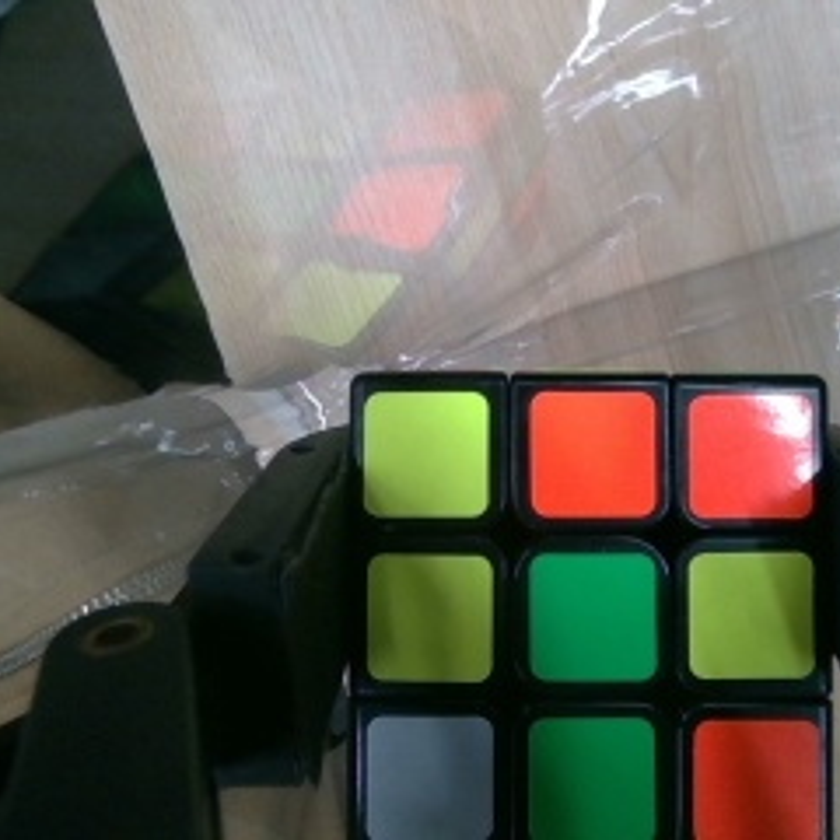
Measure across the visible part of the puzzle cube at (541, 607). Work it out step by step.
Real size ≈ 5.4 cm
Edges: (355, 607), (824, 607)
Size in the image = 824 - 355 = 469 px
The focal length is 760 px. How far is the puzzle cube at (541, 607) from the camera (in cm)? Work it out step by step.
Distance = focal length · real size / size in the image = 760 · 5.4 / 469 = 8.8 cm
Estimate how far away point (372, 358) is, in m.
0.198
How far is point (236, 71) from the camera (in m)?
0.191
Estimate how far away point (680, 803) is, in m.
0.085
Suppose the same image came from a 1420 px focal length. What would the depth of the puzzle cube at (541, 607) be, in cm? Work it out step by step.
Distance = focal length · real size / size in the image = 1420 · 5.4 / 469 = 16.3 cm
